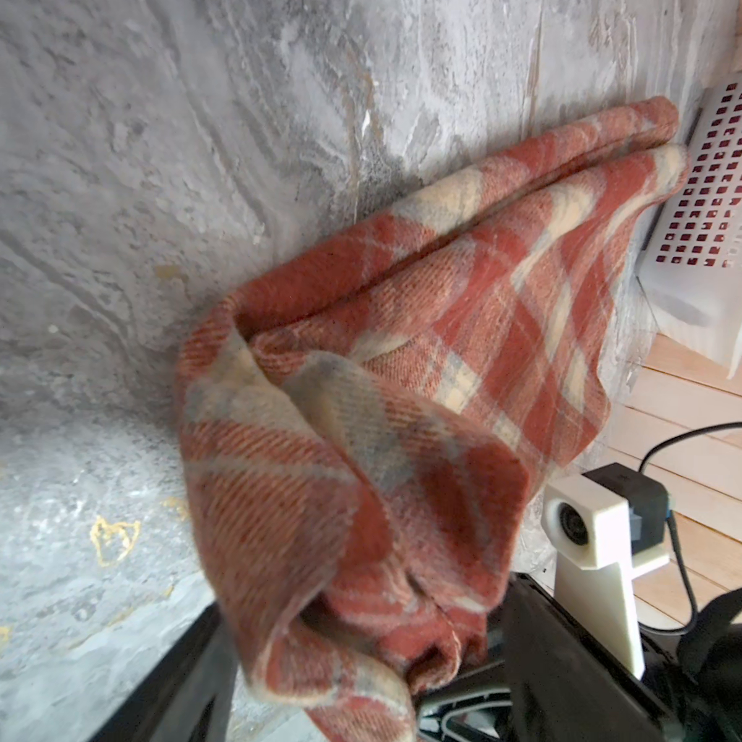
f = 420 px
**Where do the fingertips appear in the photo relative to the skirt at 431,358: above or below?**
below

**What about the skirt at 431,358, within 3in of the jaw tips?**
no

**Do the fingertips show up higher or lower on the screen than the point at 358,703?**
higher

